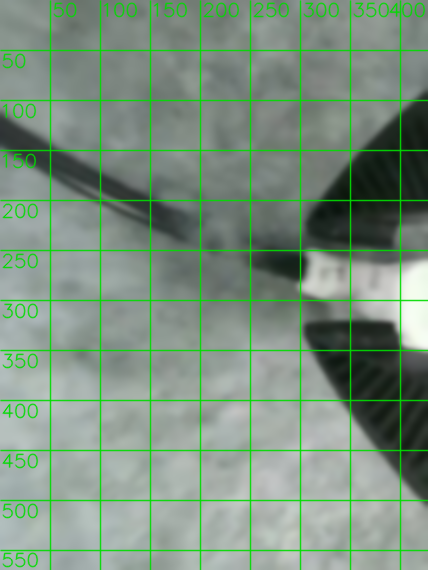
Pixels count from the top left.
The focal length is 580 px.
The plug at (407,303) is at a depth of 0.116 m.
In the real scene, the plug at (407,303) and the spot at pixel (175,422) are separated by 0.052 m, point to point.
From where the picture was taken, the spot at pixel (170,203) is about 0.115 m away.
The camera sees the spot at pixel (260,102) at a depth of 0.120 m.
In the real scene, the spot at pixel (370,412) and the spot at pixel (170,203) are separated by 0.054 m, point to point.
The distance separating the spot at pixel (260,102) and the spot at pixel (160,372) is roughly 0.059 m.
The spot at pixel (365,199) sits 0.107 m from the camera.
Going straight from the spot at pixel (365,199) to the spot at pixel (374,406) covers 0.038 m.
